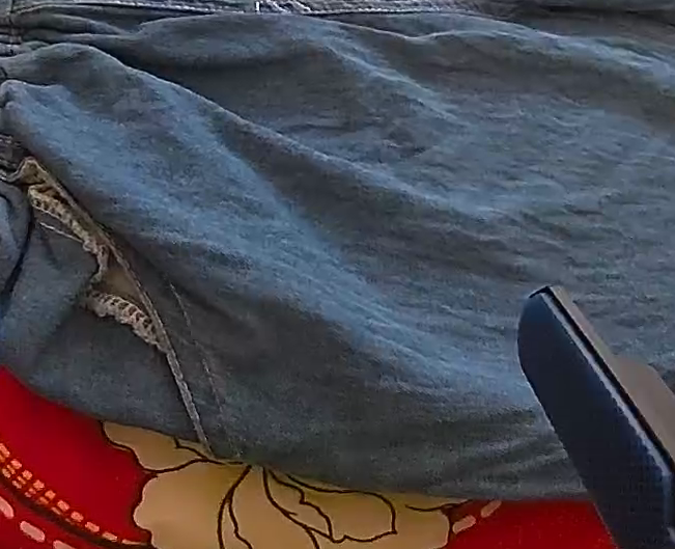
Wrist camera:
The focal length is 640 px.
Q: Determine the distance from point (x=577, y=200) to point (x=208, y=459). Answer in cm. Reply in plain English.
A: The distance is about 14.2 centimetres.
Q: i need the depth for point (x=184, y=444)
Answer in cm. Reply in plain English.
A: Approximately 15.8 centimetres.
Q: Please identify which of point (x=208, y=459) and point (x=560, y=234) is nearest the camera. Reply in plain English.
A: I'd say point (x=208, y=459).
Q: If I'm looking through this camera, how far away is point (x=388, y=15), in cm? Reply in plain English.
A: Around 22.5 centimetres.
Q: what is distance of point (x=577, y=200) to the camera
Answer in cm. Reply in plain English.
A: 20.8 centimetres from the camera.
